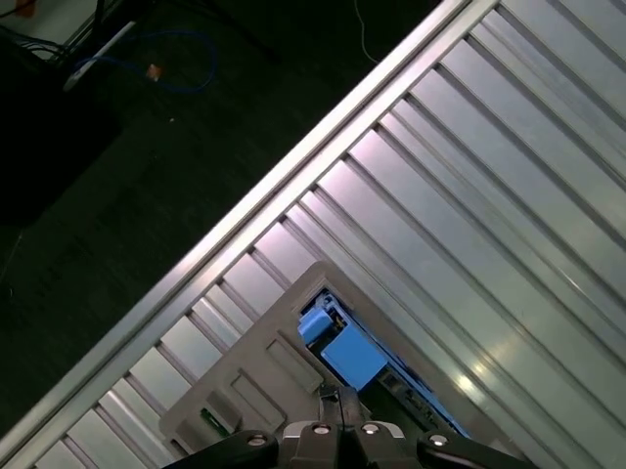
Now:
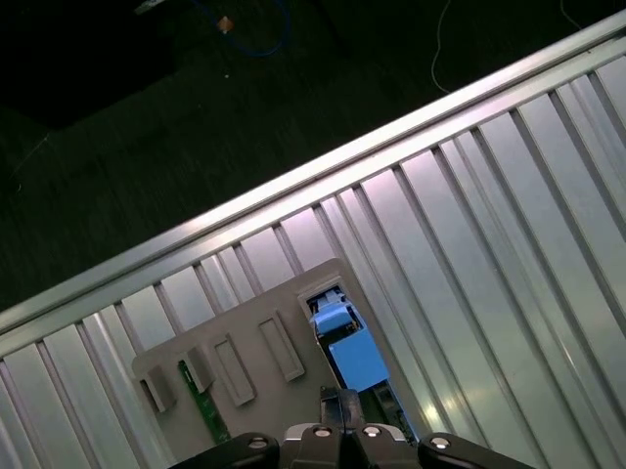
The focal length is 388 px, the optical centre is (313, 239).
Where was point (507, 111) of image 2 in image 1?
[431, 68]
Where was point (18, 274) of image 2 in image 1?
[37, 374]
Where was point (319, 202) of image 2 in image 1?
[284, 214]
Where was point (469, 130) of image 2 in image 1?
[402, 98]
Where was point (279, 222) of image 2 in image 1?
[253, 245]
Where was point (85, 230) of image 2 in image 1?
[87, 310]
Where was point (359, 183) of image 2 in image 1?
[315, 183]
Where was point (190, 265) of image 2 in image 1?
[183, 315]
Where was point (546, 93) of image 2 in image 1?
[462, 38]
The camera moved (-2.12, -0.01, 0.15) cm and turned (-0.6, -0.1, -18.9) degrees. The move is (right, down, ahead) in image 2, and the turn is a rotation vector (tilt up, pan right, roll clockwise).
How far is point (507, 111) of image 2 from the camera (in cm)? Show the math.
Same point in image 1: (431, 68)
Lens distortion: small
Without the rotation = (431, 68) rotated by (0.6, 0.1, 18.9) degrees = (482, 111)
Disparity in x = 482 - 507 = -25 px
Pixels from centre = 482 - 313 = 169 px
Depth = (focal length * move right - pixels from centre * move ahead) / disparity = (388 * (-2.12) - 169 * 0.15) / (-25) = (-822.56 - 25.35) / (-25) = -847.91 / (-25) = 33.9 cm
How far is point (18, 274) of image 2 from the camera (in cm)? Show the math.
Same point in image 1: (37, 374)
Lens distortion: small
Without the rotation = (37, 374) rotated by (0.6, 0.1, 18.9) degrees = (11, 273)
Disparity in x = 11 - 18 = -7 px, too small to triangulate
Estimated depth: about 113.5 cm
